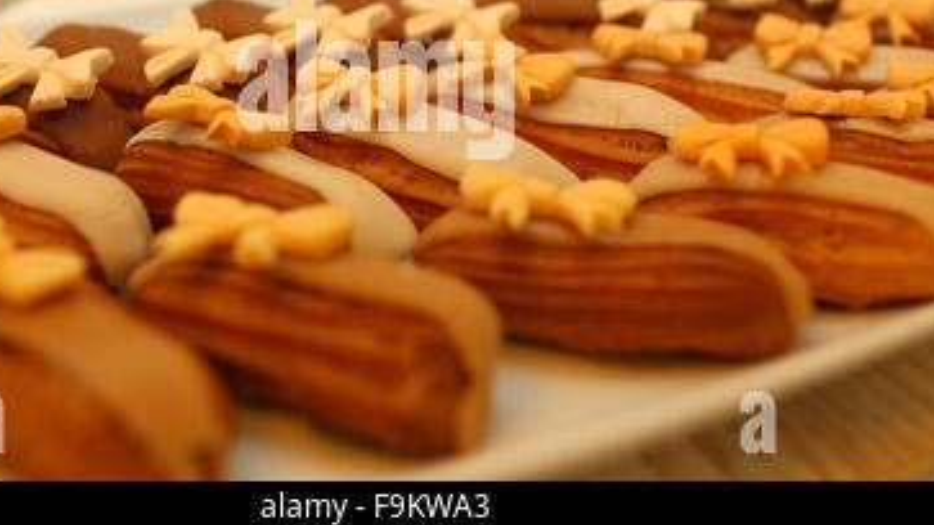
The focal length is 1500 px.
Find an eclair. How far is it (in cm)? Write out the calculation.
Position in the image: (616, 268)
Edge pixels: (430, 227), (806, 315)
Size in pixels = √((806 − 430)² + (315 − 227)²) = 386 px
Physical size ≈ 10.4 cm
Distance = focal length × physical size / size in pixels = 1500 × 10.4 / 386 = 40.4 cm
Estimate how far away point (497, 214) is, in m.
0.412
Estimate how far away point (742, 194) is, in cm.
42.8
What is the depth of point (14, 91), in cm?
46.9
